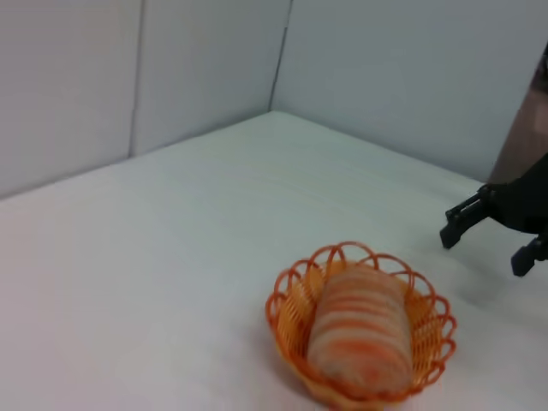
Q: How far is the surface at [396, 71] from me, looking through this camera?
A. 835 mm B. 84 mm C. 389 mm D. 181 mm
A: A
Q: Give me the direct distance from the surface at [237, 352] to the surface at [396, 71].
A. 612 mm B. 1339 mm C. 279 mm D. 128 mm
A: A
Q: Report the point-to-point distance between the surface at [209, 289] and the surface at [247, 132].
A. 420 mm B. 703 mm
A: A
